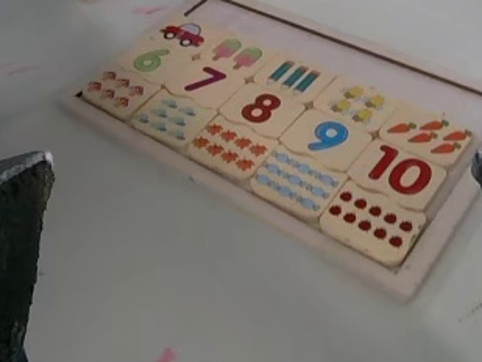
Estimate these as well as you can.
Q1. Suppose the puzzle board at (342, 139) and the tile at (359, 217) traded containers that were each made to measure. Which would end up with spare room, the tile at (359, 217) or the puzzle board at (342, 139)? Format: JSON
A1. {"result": "the tile"}

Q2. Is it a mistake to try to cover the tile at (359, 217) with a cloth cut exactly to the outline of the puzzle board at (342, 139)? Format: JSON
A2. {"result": "no"}

